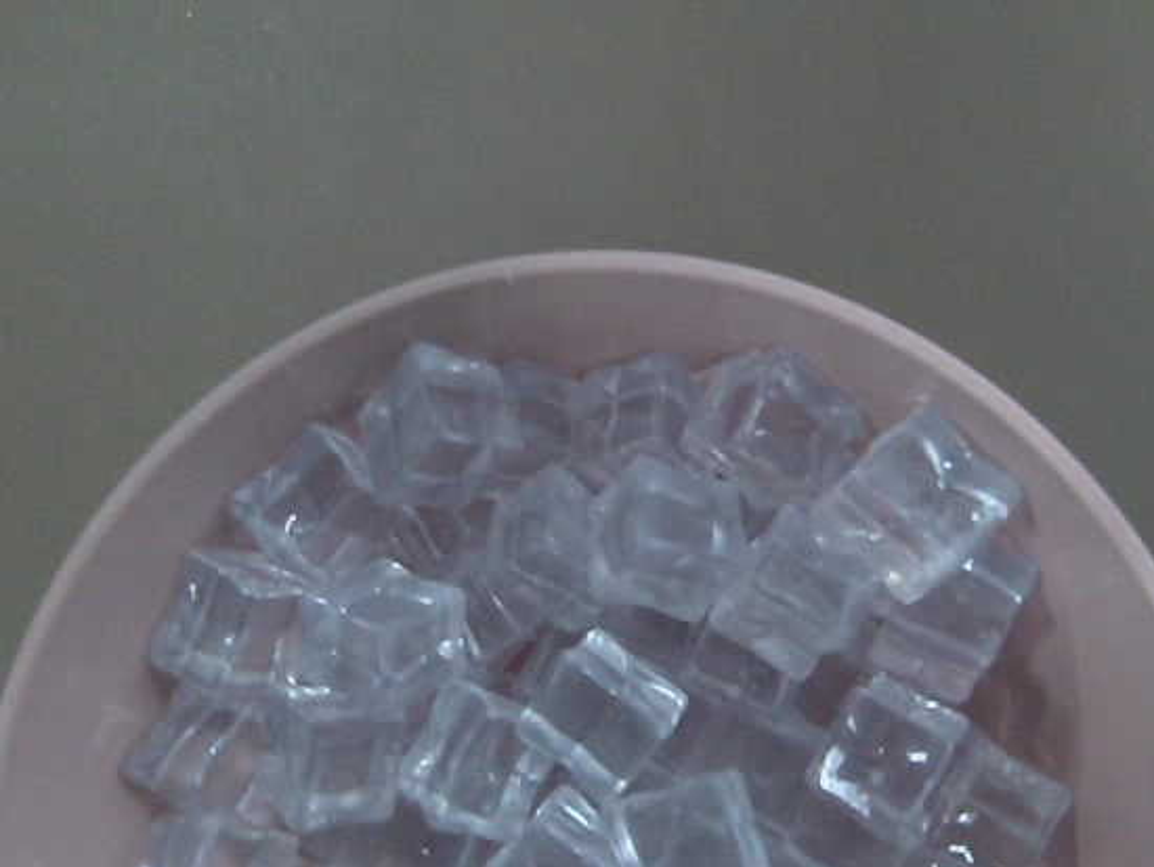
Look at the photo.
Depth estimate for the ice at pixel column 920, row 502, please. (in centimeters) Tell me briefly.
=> 17.1 cm.
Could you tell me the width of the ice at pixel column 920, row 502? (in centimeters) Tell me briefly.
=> Best guess: 2.6 cm.
